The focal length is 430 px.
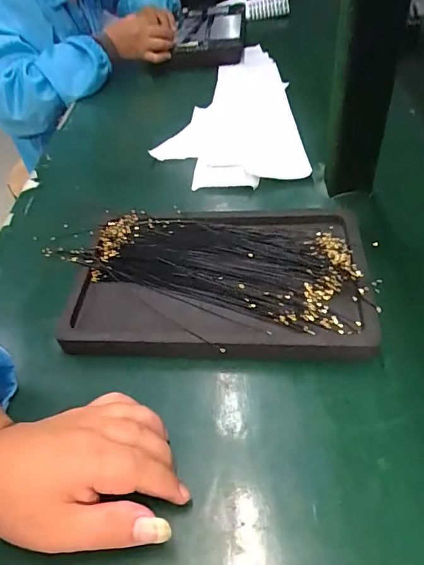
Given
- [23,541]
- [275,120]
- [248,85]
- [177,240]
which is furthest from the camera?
[275,120]

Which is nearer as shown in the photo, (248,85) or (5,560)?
(5,560)

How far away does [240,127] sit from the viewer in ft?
2.374

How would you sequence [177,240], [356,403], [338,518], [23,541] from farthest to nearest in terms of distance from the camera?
[177,240]
[356,403]
[338,518]
[23,541]

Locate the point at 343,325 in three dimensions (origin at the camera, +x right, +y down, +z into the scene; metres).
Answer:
(0.100, 0.032, 0.324)

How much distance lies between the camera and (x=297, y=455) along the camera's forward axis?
0.902 ft

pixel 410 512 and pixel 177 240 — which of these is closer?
pixel 410 512

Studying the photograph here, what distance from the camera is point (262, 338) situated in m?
0.314

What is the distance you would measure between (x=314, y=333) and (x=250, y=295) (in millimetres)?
61

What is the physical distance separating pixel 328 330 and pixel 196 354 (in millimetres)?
101

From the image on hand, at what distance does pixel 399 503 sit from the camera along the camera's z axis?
0.823 ft

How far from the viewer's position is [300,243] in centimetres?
37.3

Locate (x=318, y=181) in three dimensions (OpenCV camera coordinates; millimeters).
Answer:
(113, -107, 454)

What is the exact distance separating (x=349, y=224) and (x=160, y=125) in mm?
524

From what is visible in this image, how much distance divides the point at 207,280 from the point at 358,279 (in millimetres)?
123

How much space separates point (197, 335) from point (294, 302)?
0.082 metres

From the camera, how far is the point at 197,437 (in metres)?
0.290

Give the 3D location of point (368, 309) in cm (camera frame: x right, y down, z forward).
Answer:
(11.9, 2.0, 32.4)

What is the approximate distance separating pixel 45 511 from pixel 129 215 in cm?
26.5

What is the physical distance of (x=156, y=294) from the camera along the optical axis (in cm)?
36.6

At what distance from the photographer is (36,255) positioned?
0.408 m

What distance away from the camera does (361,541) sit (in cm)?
23.8
